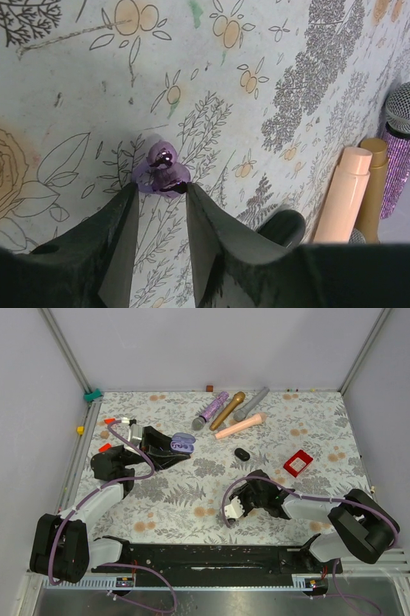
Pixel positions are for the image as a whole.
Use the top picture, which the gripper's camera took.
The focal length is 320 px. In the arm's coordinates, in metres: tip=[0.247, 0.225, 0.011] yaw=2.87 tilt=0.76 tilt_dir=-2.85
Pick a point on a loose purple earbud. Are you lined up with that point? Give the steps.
Loose purple earbud: at (163, 173)
Going straight down, the gripper lands at: (161, 189)
Error right in the image ≈ 0.000 m
Error up in the image ≈ 0.009 m
Image right, in the arm's axes = (cos(yaw), sin(yaw)) = (cos(2.87), sin(2.87)) = (-0.963, 0.268)
Image up, in the arm's axes = (-sin(yaw), cos(yaw)) = (-0.268, -0.963)
Move = error right × image right + error up × image up = 0.000 × (-0.963, 0.268) + 0.009 × (-0.268, -0.963) = (-0.002, -0.009) m
Goal = tip + move = (0.247, 0.225) + (-0.002, -0.009) = (0.245, 0.216) m
Length of the move = √((-0.002)² + (-0.009)²) = 0.009 m
Lined up (within 0.02 m)? 0.009 < 0.02, so yes
